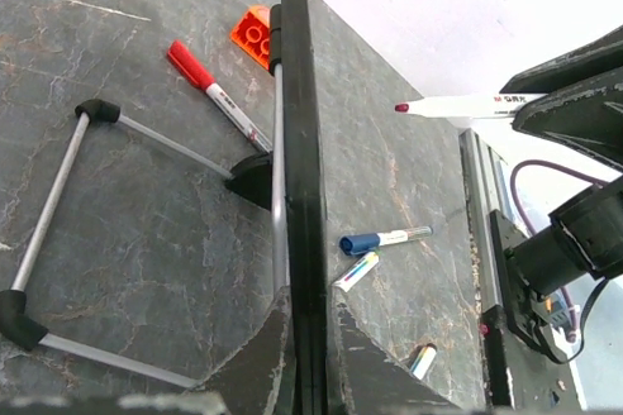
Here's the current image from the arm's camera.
### From the camera's perspective, should a hand pushing the orange block at [251, 30] sideways toward the gripper start on its right or left side?
left

### Which way should the camera pan to bring the marker at [195, 74] to the centre of the view, right or left?
left

